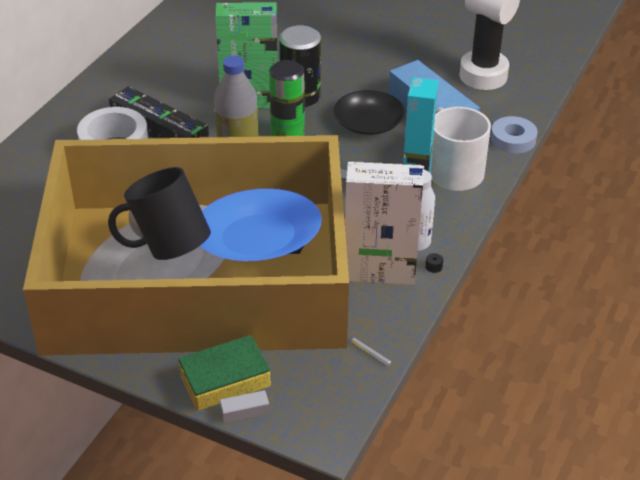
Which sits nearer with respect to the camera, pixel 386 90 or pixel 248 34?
pixel 248 34

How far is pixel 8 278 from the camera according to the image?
1.611 m

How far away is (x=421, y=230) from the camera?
163.2 cm

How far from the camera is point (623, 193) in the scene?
3.053m

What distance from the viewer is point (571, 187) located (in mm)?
3070

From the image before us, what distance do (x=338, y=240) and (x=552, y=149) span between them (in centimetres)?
182.0

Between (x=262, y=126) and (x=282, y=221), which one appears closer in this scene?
(x=282, y=221)

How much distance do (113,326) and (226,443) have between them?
8.19 inches

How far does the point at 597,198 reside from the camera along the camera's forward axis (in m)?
3.037

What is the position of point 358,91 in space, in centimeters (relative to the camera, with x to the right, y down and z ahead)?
(6.3, -24.3, 190.4)

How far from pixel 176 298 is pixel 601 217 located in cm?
178.6

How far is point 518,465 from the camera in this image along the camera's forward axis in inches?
94.70

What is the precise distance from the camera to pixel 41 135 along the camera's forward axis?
185.1cm

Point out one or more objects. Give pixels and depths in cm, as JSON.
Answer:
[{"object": "plate", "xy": [260, 224], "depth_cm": 157.6}]

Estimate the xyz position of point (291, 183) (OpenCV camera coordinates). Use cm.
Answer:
(-4.2, -8.2, 169.8)

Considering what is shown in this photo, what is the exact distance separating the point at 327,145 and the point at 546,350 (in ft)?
3.855

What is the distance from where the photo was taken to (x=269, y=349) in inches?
59.59
